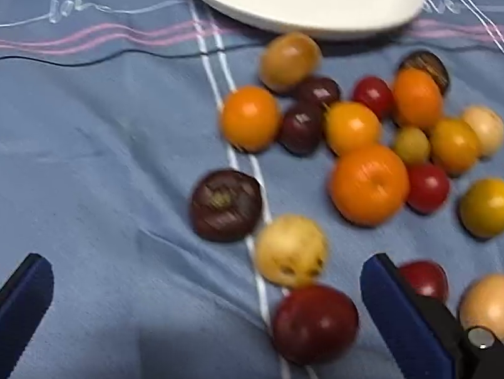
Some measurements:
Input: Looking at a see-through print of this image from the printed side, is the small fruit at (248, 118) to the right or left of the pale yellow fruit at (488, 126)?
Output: Left.
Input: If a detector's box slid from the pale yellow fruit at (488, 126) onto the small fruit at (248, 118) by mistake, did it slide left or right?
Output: Left.
